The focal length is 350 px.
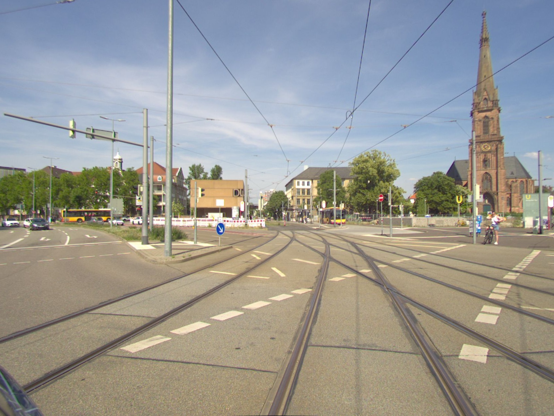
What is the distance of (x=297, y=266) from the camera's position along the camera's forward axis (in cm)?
1162

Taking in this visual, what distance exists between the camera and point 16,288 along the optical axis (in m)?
8.35

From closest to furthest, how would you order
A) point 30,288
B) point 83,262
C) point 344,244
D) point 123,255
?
point 30,288, point 83,262, point 123,255, point 344,244

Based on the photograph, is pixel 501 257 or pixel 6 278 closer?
pixel 6 278

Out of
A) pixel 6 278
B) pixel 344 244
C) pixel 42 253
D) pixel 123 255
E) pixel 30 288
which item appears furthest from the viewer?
pixel 344 244

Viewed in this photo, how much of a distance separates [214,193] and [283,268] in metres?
50.3

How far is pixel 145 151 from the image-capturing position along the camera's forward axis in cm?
1892

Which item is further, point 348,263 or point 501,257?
point 501,257

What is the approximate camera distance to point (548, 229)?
37.4 meters

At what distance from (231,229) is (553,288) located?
122 feet

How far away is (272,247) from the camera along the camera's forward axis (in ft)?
63.2

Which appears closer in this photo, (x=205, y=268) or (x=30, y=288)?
(x=30, y=288)

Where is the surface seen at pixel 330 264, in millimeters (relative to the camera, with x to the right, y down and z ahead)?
(1845, 1904, 11988)

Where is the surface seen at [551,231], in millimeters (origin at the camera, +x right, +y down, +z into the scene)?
(27760, 2267, 34921)

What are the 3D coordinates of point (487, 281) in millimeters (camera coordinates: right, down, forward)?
(5282, 1791, 8655)

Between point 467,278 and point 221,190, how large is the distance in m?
53.3

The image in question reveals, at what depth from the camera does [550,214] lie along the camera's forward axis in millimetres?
41062

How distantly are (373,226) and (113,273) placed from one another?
204ft

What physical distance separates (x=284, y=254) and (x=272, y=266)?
4043 mm

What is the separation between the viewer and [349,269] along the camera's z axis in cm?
1063

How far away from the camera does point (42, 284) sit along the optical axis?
887 cm

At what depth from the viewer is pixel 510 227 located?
5205 centimetres

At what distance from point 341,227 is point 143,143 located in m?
32.5
